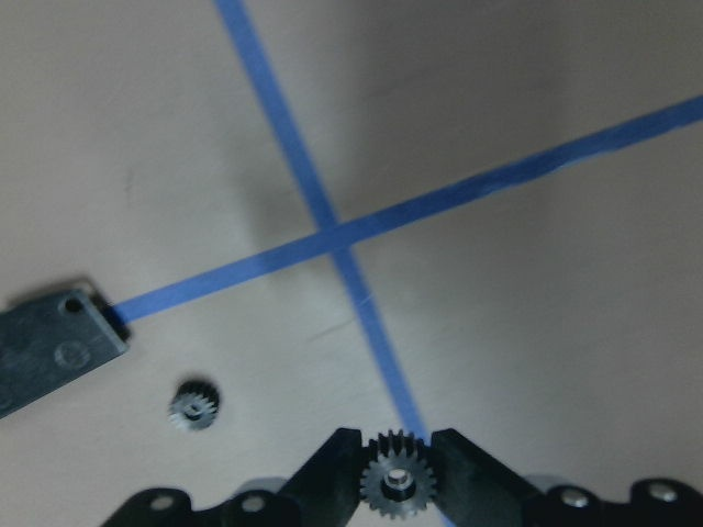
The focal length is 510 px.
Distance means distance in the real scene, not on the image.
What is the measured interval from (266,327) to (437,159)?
0.105 meters

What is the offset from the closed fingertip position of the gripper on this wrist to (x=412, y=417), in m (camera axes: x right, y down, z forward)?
(0.015, 0.017, 0.085)

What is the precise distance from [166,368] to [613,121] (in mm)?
219

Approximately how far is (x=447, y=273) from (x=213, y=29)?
13.5cm

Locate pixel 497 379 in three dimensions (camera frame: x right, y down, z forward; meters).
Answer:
(0.066, 0.055, 0.240)

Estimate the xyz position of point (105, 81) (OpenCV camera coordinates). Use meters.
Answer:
(-0.095, -0.069, 0.193)

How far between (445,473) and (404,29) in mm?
153

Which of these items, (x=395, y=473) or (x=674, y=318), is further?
(x=674, y=318)

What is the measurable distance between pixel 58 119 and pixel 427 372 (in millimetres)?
188

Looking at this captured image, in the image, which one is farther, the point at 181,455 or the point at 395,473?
the point at 181,455

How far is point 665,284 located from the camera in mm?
226

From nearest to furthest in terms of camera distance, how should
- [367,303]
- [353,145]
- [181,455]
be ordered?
1. [353,145]
2. [367,303]
3. [181,455]

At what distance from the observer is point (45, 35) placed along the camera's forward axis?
0.612 feet

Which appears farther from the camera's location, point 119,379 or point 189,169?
point 119,379

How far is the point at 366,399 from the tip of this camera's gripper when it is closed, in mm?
82

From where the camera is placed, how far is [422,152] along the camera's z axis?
0.671ft

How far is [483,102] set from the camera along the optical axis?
199 mm

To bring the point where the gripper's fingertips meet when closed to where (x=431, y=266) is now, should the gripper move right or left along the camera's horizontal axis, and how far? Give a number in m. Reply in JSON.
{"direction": "right", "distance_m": 0.021}

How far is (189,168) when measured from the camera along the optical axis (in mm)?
204

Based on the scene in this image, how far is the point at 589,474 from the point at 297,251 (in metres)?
0.189

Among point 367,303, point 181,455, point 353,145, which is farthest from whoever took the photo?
point 181,455

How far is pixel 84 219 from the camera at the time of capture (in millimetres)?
210

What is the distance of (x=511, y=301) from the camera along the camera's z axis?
227 millimetres

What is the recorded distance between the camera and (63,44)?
0.616ft

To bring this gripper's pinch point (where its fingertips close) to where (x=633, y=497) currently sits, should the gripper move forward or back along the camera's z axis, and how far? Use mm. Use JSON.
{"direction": "back", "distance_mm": 61}

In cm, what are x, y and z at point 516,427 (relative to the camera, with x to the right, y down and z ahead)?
(7.9, 8.1, 25.0)

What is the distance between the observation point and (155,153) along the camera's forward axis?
0.662ft
